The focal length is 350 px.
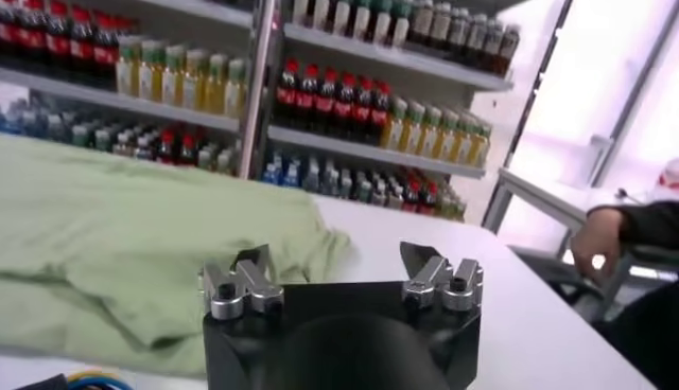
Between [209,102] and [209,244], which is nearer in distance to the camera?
[209,244]

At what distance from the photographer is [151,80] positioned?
1.22 metres

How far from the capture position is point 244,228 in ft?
1.29

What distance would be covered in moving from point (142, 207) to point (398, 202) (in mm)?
1138

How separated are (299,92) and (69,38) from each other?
2.533ft

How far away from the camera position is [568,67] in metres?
1.94

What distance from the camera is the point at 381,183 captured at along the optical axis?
1.44m

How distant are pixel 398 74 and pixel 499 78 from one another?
1.441 feet

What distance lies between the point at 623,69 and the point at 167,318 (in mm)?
2546

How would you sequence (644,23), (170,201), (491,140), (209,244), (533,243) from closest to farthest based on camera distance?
(209,244), (170,201), (491,140), (644,23), (533,243)

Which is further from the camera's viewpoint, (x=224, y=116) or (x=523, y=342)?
(x=224, y=116)

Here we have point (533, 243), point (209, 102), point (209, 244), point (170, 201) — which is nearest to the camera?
point (209, 244)

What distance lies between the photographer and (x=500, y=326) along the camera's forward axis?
0.33m

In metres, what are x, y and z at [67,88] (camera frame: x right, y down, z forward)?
(-0.921, -0.369, 1.163)

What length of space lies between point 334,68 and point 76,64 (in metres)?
0.94

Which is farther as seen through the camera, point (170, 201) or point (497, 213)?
point (497, 213)

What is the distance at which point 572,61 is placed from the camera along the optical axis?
1.93m

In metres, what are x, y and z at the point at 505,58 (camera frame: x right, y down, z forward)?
(0.621, -0.537, 1.339)

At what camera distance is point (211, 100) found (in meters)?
1.27

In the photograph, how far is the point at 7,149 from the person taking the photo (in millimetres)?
436

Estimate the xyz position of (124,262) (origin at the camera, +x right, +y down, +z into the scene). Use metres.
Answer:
(-0.184, 0.053, 0.293)

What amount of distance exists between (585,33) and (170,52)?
2050 millimetres

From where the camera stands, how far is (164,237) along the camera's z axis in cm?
34.0
